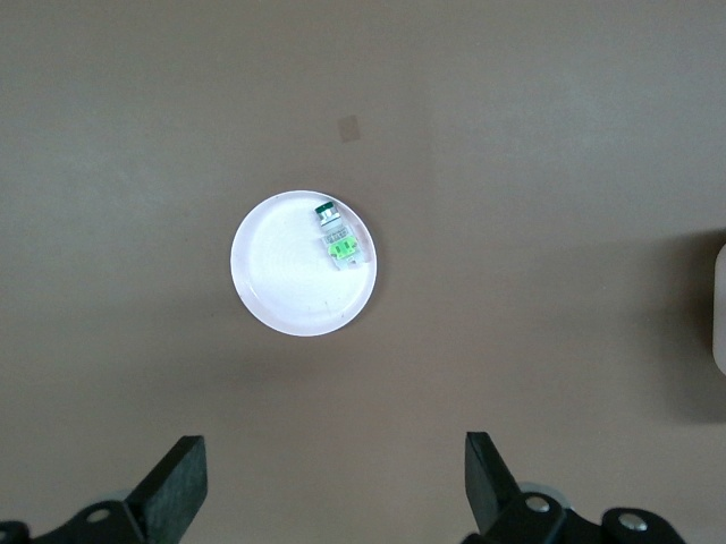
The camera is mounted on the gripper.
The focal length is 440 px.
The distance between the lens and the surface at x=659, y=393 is 0.574 m.
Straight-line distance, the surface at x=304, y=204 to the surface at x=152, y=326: 0.268 m.
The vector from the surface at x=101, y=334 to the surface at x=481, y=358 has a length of 0.515 m.
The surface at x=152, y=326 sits 0.592 m from the camera.
